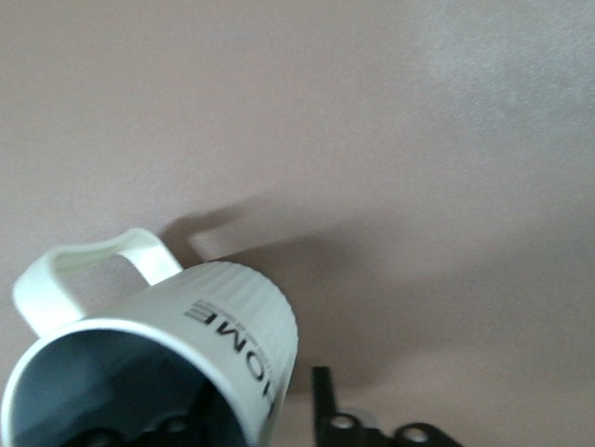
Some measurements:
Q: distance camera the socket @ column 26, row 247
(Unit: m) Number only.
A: Not in the image.
